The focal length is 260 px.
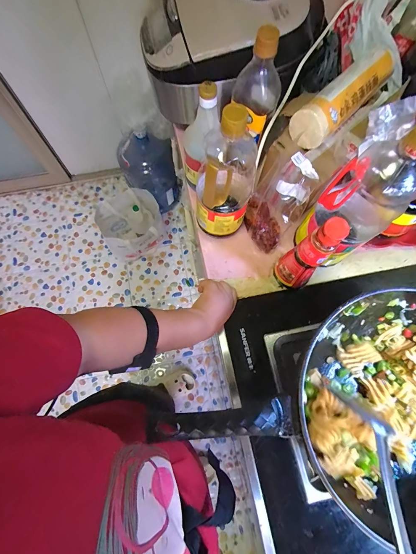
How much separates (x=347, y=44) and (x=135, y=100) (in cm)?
94.0

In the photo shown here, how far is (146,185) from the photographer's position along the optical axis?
4.295 ft

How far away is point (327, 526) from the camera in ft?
1.401

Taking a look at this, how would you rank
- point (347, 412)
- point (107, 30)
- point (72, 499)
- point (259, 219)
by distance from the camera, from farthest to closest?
point (107, 30), point (259, 219), point (347, 412), point (72, 499)

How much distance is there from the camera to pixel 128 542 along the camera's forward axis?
18.5 cm

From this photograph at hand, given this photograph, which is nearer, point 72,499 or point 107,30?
point 72,499

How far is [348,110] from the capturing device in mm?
461

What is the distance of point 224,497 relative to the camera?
1.104ft

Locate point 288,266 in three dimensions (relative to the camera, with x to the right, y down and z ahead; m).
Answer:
(0.148, -0.018, 0.492)

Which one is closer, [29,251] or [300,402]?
[300,402]

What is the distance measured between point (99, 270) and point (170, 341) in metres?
1.087

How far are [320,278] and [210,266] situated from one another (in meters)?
0.230

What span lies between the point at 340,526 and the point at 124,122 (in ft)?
5.418

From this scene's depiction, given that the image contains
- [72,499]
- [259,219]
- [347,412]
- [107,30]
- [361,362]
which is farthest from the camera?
[107,30]

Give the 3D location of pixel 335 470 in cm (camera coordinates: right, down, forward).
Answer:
(17.5, 26.8, 36.0)

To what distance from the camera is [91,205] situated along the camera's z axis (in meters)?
1.471

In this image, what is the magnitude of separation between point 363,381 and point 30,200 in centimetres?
169.0

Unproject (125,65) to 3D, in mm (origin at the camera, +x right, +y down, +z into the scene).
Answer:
(-317, -808, 1032)

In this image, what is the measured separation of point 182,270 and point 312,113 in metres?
1.017

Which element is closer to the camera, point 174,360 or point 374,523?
point 374,523

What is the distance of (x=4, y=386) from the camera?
9.31 inches

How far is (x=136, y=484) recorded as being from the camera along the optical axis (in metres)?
0.219

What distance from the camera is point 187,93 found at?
0.597 metres
